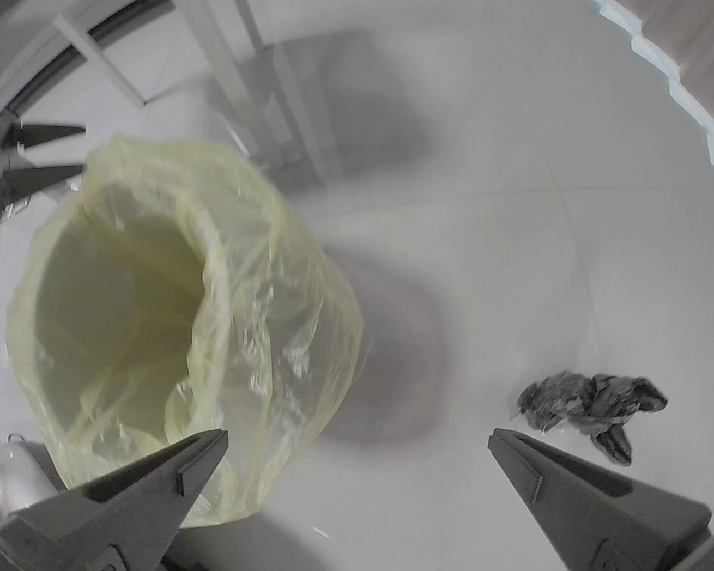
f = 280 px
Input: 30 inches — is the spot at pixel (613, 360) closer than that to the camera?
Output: yes
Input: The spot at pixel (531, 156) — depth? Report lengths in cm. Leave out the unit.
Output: 41.3
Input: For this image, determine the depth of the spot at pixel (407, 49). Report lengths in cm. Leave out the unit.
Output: 48.8
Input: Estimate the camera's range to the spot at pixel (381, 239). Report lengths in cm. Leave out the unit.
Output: 40.3
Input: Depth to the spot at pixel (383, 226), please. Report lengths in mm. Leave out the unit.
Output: 407
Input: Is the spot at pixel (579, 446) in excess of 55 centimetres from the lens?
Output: no
